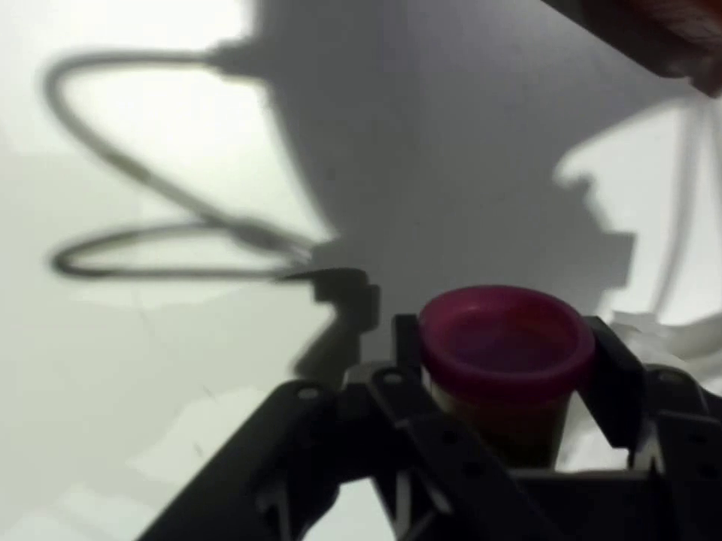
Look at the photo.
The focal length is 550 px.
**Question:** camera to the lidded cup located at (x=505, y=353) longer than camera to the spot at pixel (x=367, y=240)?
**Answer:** Nope.

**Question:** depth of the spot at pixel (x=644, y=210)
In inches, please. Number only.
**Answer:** 10.4

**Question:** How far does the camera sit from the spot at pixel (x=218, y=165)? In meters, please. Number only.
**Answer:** 0.234

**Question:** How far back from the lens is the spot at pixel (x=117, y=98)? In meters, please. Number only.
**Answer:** 0.220

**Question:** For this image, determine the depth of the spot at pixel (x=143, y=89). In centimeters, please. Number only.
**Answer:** 22.0

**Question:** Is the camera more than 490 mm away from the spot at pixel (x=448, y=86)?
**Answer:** Nope.

